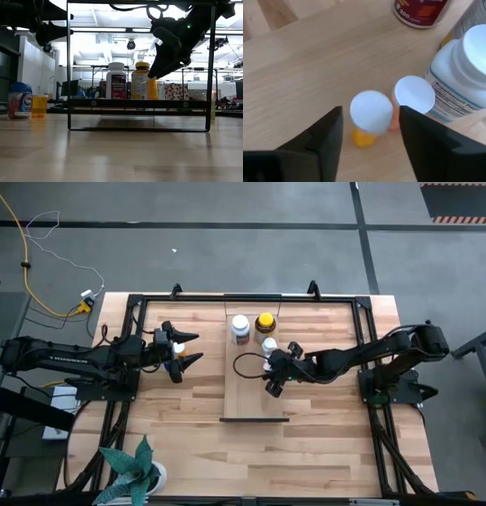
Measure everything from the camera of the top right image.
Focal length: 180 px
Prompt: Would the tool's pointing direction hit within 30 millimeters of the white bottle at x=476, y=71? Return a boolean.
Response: false

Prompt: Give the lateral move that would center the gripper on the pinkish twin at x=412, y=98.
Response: 2.4 centimeters right

